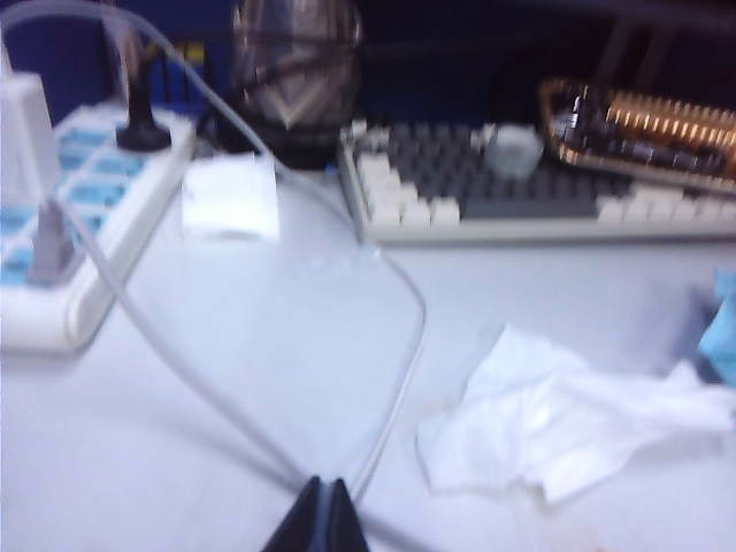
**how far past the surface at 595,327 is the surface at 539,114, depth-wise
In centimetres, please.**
~12.3 cm.

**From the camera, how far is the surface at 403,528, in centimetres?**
~22.4 cm.

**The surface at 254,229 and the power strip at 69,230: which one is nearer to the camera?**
The power strip at 69,230.

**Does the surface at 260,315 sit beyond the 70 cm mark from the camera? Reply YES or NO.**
NO.

